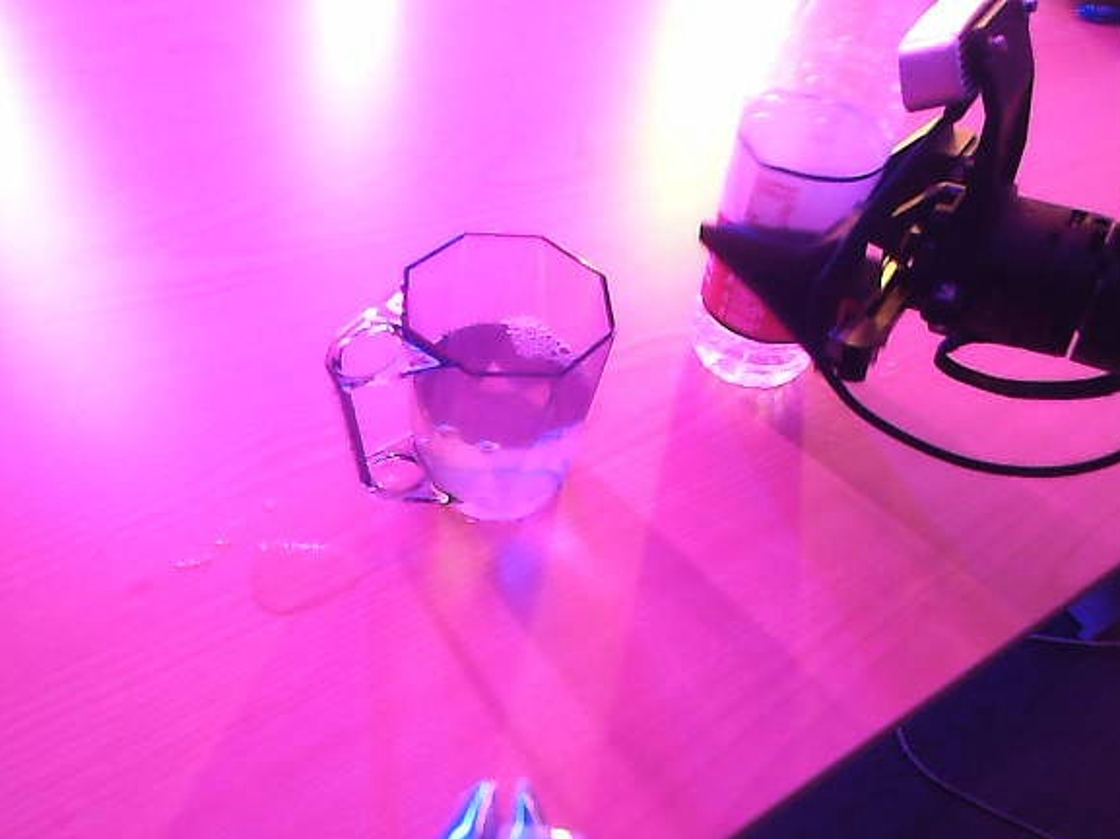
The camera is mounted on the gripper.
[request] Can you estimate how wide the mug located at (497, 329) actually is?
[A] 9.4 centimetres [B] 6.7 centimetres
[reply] A
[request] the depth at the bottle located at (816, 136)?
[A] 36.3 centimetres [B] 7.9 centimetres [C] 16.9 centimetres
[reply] A
